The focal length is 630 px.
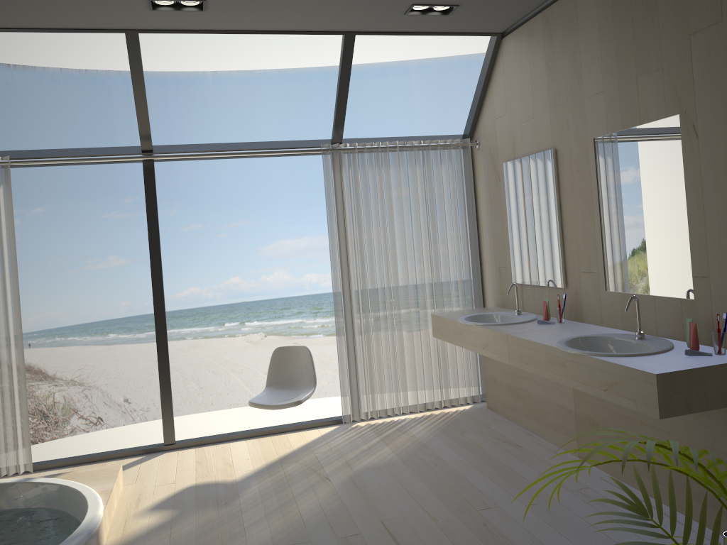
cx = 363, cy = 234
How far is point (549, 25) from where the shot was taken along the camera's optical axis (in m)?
3.89

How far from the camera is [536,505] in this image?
10.2 feet

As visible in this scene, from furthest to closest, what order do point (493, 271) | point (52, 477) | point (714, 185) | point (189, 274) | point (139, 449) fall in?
1. point (189, 274)
2. point (493, 271)
3. point (139, 449)
4. point (52, 477)
5. point (714, 185)

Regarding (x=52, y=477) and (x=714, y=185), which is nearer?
(x=714, y=185)

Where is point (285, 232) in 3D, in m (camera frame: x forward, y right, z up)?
(14.84, -1.84, 0.06)

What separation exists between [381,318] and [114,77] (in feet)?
38.0

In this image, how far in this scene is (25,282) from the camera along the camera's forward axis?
42.4ft

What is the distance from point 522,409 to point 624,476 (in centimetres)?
106

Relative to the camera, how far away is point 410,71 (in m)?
15.0

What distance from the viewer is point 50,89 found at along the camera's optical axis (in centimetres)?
1337

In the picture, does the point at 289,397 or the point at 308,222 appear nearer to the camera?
the point at 289,397

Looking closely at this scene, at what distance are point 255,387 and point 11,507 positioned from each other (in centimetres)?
1133

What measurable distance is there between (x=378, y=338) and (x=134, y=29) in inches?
105

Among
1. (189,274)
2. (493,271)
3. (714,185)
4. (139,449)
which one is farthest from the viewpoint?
(189,274)

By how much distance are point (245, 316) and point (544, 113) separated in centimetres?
1166

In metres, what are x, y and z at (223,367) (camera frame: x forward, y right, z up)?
(14.53, -3.24, -3.06)

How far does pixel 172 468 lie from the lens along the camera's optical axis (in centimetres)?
405

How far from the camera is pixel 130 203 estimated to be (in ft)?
46.0

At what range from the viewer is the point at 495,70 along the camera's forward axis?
4592 mm

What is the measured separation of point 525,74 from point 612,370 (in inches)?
88.2

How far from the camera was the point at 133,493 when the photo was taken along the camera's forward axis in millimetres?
3677

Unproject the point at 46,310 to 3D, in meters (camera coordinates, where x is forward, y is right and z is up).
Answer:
(13.14, -6.63, -1.58)

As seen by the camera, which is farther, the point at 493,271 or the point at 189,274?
the point at 189,274
